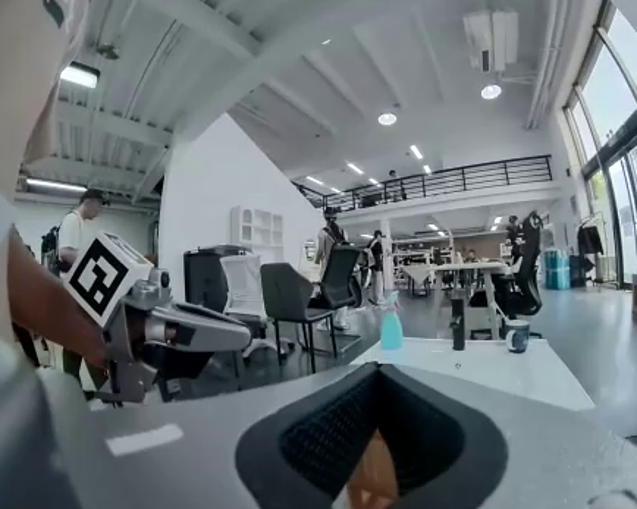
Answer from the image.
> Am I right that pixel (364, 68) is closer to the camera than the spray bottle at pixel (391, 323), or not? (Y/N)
N
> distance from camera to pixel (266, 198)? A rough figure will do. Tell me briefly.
It's about 15 feet away.
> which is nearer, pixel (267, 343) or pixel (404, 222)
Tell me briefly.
Closer: pixel (267, 343)
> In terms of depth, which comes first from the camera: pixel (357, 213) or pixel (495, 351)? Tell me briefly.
Pixel (495, 351), I think.
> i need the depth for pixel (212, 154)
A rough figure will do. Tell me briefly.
Roughly 11 feet.
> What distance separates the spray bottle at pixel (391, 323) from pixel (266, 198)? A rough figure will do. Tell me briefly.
roughly 14 feet
